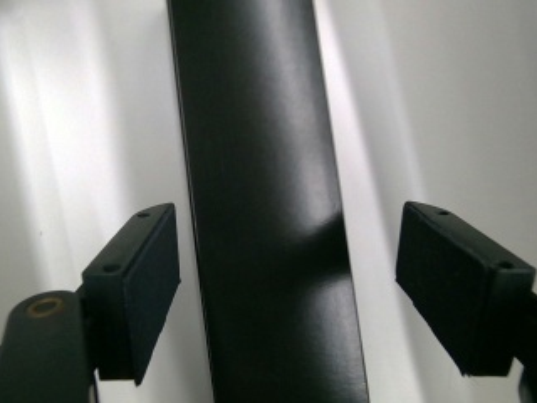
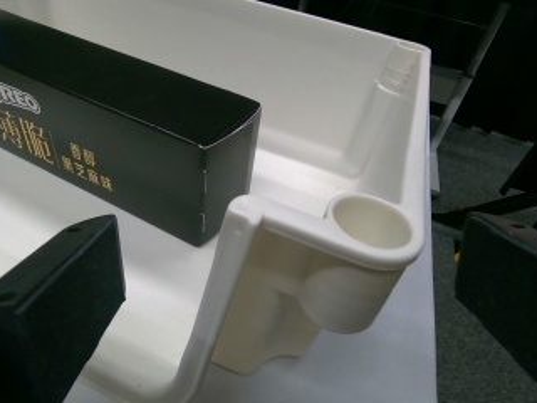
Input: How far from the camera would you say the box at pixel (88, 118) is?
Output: 5.9 inches
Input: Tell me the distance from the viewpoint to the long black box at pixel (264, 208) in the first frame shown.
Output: 4.4 inches
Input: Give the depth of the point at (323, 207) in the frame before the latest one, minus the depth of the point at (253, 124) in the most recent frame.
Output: -1.7 inches
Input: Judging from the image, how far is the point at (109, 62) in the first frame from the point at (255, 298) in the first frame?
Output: 4.8 inches
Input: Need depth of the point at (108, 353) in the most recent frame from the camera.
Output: 4.6 inches
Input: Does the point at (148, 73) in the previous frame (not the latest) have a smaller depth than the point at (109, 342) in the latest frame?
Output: nope
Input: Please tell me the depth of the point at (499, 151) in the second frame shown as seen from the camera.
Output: 78.8 inches
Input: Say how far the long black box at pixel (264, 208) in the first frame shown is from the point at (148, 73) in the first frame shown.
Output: 3.7 inches
